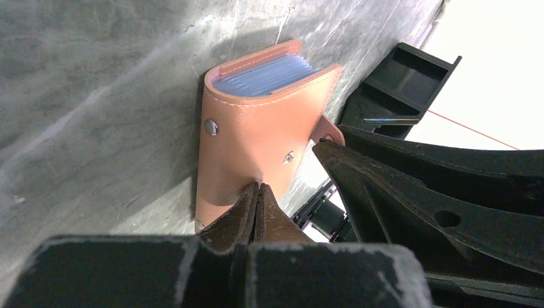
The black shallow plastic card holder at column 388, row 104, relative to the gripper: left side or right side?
right

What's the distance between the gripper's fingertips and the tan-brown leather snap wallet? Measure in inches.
about 1.8in

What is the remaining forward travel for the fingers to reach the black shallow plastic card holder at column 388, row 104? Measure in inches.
about 6.3in

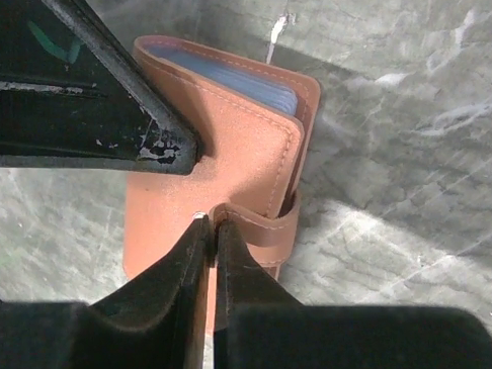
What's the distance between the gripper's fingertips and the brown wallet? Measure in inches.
about 0.7in

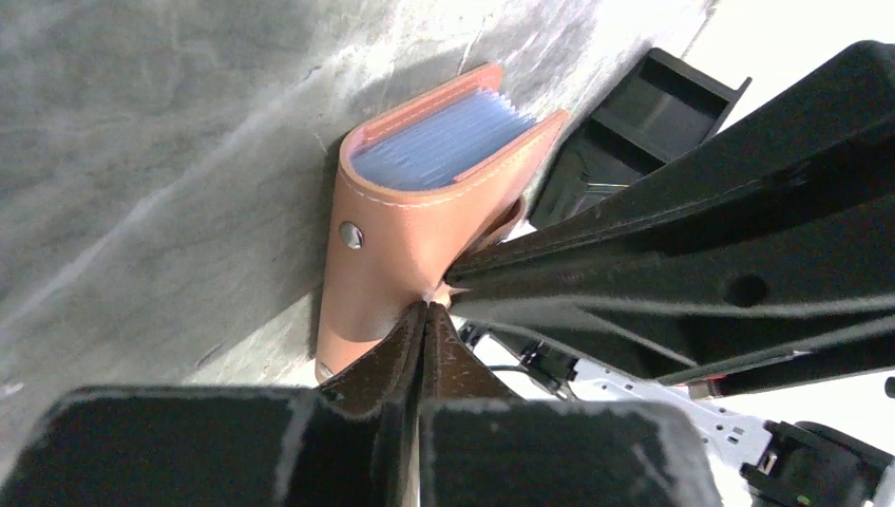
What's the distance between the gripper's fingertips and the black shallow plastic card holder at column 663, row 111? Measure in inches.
about 11.2in

